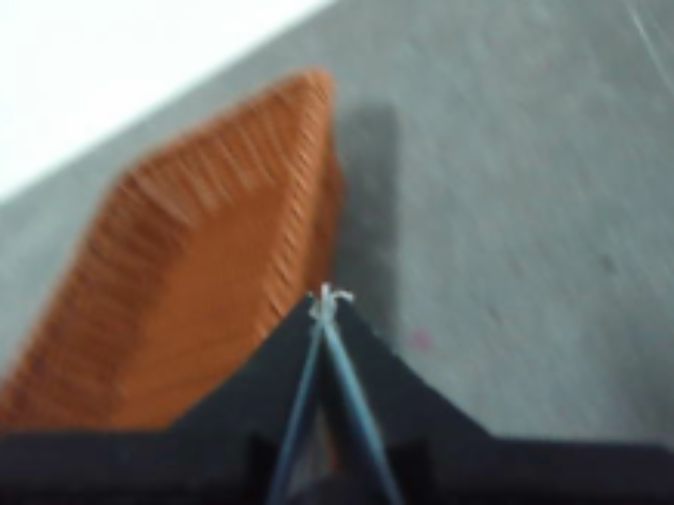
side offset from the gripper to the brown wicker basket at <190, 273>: 9.4 centimeters to the left.
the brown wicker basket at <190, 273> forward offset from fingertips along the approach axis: 28.5 centimeters.
